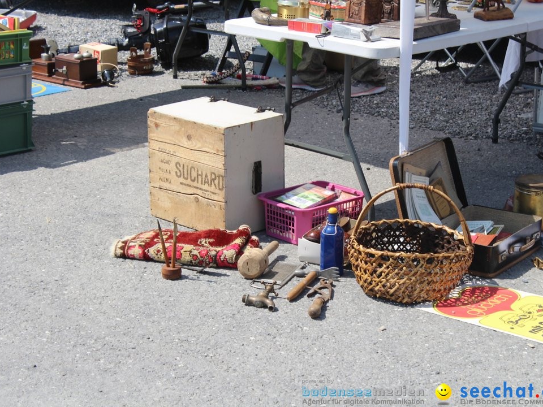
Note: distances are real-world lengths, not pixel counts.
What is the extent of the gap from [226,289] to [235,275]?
18 cm

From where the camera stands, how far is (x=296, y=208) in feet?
13.9

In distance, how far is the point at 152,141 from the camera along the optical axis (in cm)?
460

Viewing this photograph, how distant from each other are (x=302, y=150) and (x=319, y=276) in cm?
241

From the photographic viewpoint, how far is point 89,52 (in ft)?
27.8

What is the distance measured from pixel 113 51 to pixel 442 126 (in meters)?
3.95

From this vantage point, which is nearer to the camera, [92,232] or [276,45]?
[92,232]

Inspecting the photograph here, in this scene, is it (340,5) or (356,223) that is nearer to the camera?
(356,223)

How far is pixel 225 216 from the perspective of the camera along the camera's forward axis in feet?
14.1

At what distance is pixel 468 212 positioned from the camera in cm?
456

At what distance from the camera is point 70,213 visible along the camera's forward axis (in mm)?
4761

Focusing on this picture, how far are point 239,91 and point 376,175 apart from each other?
287 centimetres

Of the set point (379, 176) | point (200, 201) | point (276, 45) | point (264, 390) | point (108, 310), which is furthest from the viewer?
point (276, 45)

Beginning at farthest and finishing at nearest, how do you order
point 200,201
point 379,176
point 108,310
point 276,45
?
point 276,45 > point 379,176 > point 200,201 > point 108,310

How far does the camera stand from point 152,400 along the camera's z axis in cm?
287

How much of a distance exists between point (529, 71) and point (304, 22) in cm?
527

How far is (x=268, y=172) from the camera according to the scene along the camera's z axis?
4.49 meters

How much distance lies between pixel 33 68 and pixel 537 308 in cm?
669

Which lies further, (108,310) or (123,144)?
(123,144)

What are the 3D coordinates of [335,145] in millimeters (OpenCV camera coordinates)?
(526, -475, 6355)

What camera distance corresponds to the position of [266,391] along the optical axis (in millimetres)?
2934

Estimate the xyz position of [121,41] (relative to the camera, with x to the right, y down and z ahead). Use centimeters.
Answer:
(-189, -204, 972)

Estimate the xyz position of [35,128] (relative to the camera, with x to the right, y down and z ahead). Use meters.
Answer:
(-2.04, -0.65, 6.68)
